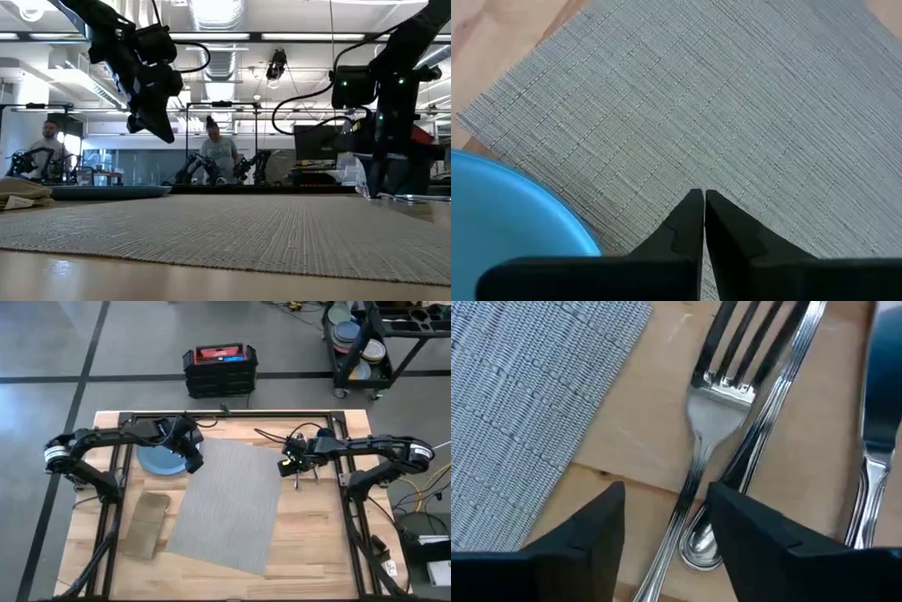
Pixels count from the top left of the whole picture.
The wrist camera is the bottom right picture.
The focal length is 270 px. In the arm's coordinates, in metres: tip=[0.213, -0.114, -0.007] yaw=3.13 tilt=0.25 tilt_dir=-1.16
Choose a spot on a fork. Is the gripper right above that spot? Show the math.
Fork: pixel (707, 426)
Spot straight below the gripper: (677, 496)
Offset right in the image ≈ 0.012 m
Offset up in the image ≈ 0.029 m
Image right, in the arm's axes = (cos(yaw), sin(yaw)) = (cos(3.13), sin(3.13)) = (-1.000, 0.012)
Image up, in the arm's axes = (-sin(yaw), cos(yaw)) = (-0.012, -1.000)
Move = offset right × image right + offset up × image up = 0.012 × (-1.000, 0.012) + 0.029 × (-0.012, -1.000) = (-0.012, -0.029) m
Target = tip + move = (0.213, -0.114) + (-0.012, -0.029) = (0.201, -0.143) m
Length of the move = √((-0.012)² + (-0.029)²) = 0.031 m
Lined up (within 0.02 m)? 0.031 ≥ 0.02, so no
